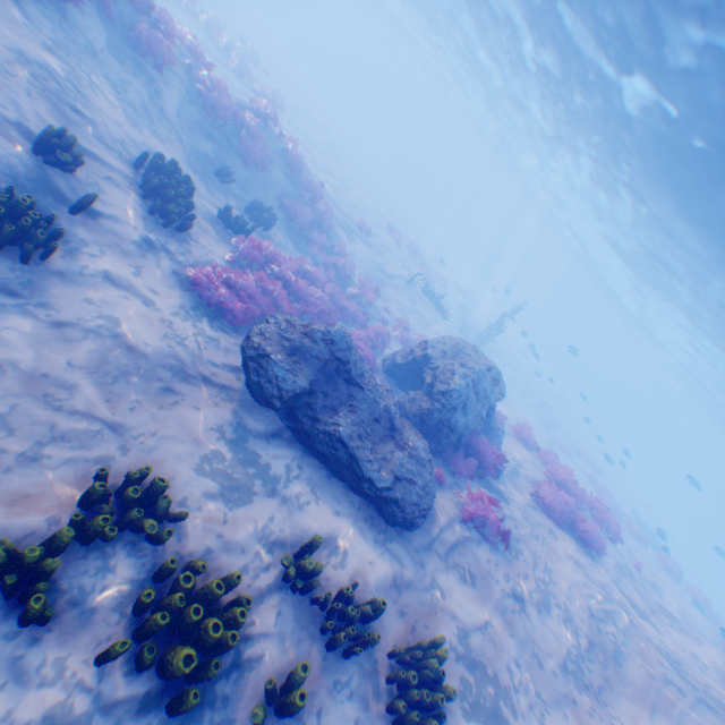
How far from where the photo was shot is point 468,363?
10.8 m

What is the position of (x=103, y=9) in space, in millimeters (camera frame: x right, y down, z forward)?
(-6611, -9012, 9258)

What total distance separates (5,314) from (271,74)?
3620 cm

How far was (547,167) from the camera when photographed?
33.0 metres

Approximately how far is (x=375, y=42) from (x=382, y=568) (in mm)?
103528

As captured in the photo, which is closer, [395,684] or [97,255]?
[395,684]

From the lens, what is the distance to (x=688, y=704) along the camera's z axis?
7.55 meters

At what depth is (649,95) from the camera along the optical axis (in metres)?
14.4

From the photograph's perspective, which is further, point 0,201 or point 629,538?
point 629,538

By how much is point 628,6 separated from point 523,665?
19406mm

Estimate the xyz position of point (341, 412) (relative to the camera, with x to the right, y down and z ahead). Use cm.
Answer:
(-41, 99, 712)

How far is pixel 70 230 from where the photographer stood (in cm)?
624

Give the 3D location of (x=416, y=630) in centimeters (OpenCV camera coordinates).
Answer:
(88, 437, 591)

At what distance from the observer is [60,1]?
8391 millimetres

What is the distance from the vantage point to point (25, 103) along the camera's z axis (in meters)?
6.40

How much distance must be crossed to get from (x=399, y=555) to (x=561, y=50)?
23.5m

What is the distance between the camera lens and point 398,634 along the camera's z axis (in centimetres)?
564

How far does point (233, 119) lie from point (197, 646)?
15532 millimetres

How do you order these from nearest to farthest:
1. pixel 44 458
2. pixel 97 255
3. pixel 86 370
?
pixel 44 458
pixel 86 370
pixel 97 255

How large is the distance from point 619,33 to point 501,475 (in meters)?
16.8

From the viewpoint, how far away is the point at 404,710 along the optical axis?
4.96 meters

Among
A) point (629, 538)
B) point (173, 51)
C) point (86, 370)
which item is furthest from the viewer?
point (629, 538)

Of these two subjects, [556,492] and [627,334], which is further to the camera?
[627,334]
